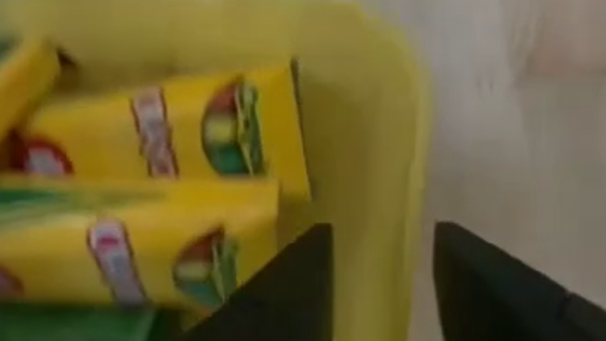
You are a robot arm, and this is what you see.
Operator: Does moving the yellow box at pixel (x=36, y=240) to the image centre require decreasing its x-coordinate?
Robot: No.
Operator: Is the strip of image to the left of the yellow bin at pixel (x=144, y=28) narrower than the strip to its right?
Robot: Yes.
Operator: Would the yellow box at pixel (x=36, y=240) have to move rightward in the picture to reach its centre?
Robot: Yes.
